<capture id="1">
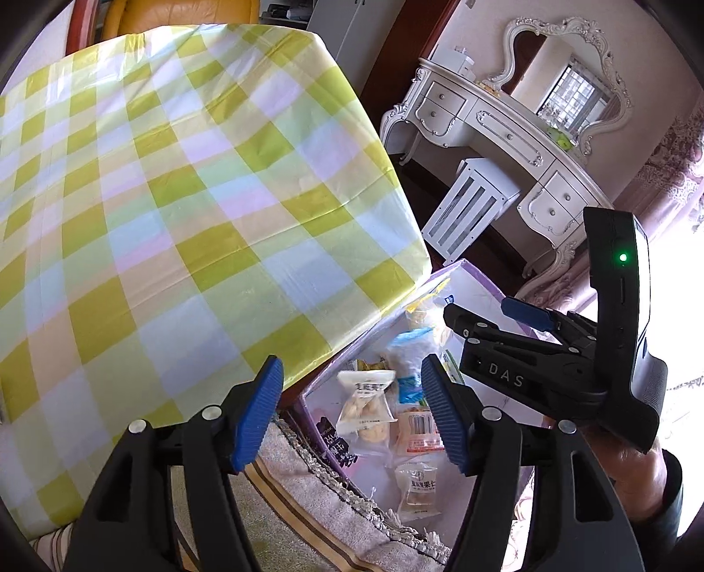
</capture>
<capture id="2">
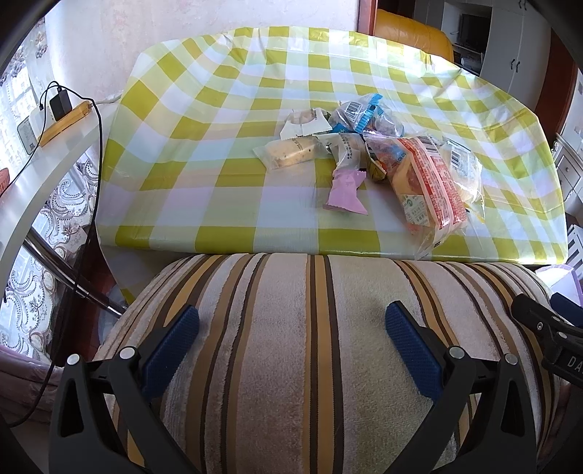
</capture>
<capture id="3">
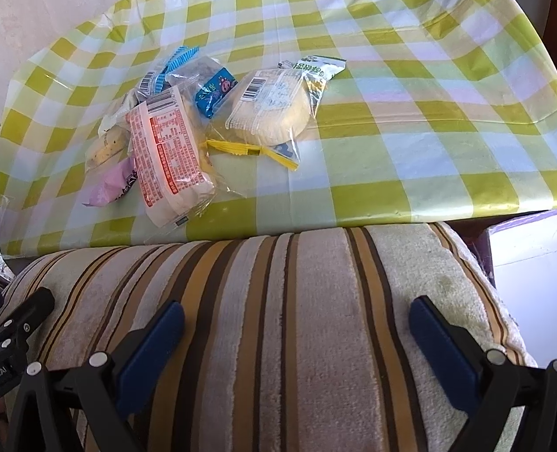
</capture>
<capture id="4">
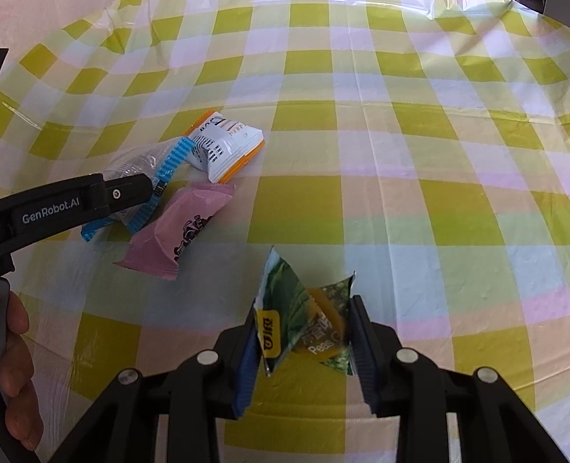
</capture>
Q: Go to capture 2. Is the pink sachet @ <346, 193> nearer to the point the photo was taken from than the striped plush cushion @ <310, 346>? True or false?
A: false
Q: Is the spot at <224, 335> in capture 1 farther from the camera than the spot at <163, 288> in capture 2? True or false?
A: true
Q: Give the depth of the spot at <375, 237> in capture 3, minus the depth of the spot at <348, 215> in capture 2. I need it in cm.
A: -6
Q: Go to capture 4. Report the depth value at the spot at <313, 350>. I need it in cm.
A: 11
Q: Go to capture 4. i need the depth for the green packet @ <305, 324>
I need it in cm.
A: 10
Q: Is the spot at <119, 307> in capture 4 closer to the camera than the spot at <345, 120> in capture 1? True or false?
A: true
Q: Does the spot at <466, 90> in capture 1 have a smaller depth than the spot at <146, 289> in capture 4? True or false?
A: false
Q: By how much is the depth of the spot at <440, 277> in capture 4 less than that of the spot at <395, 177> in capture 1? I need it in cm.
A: 14
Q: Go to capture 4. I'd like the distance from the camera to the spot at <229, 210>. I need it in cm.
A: 18
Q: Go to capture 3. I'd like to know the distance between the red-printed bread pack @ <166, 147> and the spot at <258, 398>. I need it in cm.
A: 17
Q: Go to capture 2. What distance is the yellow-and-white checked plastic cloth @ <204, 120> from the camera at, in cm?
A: 33
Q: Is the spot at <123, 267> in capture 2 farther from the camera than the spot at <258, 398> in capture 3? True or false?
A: true
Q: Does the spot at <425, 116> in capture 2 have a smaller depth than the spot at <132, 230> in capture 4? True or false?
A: false
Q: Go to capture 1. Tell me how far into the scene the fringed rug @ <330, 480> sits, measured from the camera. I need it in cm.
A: 14
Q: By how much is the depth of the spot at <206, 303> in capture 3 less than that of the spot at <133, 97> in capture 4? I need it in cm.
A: 18
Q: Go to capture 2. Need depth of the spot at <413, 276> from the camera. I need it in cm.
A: 14
